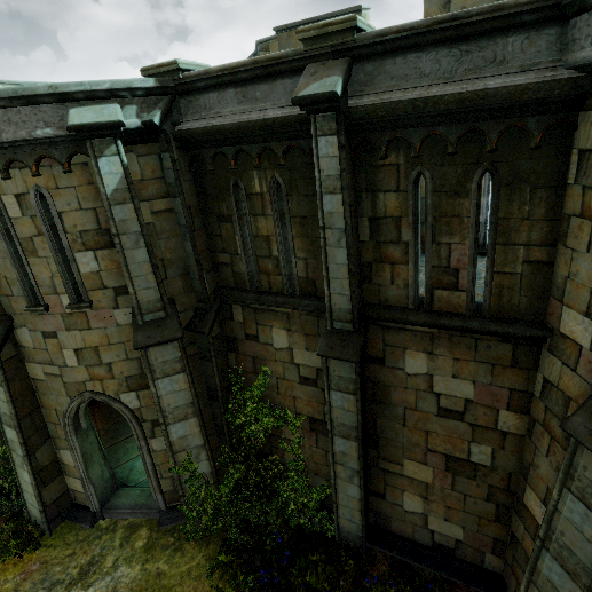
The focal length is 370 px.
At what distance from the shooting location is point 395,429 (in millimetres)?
7838

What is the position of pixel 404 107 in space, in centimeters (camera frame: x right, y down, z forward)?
(158, -275, 509)

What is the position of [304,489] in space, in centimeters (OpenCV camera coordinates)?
(22, 478, 942)

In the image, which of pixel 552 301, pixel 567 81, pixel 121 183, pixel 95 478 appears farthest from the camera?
pixel 95 478

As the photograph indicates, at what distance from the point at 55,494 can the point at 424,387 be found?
33.2 feet

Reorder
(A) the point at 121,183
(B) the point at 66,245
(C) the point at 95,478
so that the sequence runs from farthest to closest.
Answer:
(C) the point at 95,478 → (B) the point at 66,245 → (A) the point at 121,183

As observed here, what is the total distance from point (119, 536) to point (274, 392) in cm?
571

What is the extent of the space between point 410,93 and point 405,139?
2.16 ft

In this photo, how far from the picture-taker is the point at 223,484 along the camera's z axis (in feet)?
31.0

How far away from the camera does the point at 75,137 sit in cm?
674

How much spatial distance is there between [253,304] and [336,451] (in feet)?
12.1

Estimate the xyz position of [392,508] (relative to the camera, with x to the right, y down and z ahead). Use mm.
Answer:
(2218, 4848, 8616)

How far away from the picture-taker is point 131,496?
1085cm

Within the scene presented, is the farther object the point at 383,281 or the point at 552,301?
the point at 383,281

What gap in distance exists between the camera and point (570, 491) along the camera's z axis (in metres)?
4.91

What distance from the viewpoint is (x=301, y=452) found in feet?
31.0

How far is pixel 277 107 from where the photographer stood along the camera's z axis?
6124 millimetres

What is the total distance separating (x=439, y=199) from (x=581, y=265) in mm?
2140

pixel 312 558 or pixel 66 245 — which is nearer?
pixel 66 245

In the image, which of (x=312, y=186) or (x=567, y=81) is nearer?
(x=567, y=81)

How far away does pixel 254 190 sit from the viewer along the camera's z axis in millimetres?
7298

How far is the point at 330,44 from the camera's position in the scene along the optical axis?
205 inches

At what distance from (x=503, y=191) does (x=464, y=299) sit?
189 centimetres
